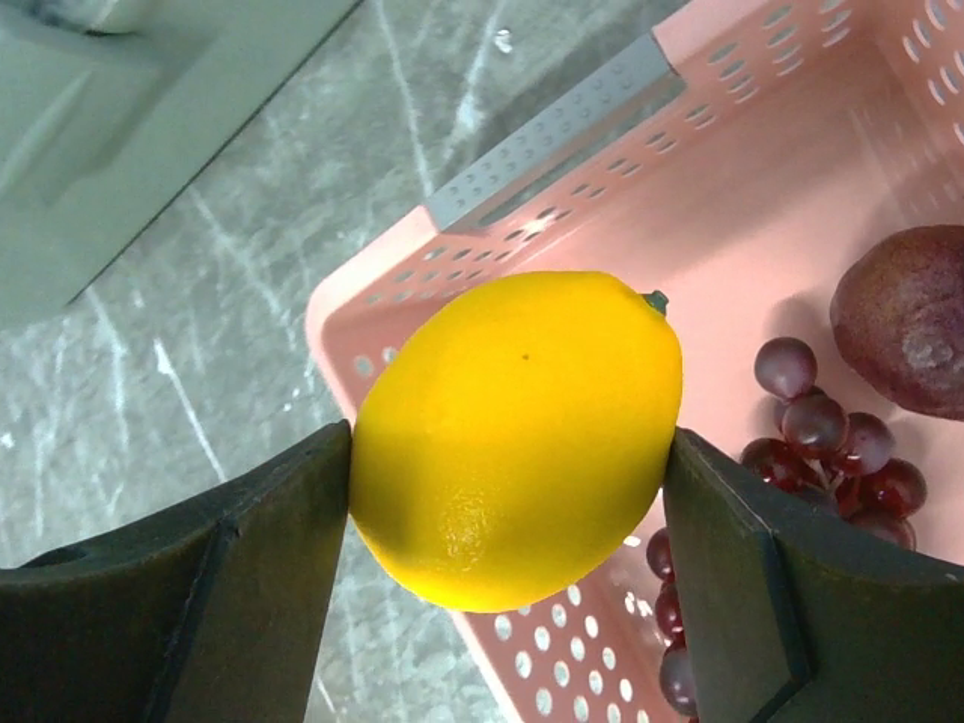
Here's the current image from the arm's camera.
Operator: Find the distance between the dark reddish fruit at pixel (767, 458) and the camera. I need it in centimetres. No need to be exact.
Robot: Roughly 22 cm
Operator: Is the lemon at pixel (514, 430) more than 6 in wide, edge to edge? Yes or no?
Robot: No
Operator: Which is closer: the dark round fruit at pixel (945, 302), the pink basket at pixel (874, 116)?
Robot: The dark round fruit
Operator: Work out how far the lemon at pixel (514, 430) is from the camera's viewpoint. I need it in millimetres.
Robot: Roughly 121 mm
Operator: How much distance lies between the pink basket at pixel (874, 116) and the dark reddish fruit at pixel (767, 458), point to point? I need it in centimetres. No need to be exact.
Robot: Roughly 12 cm
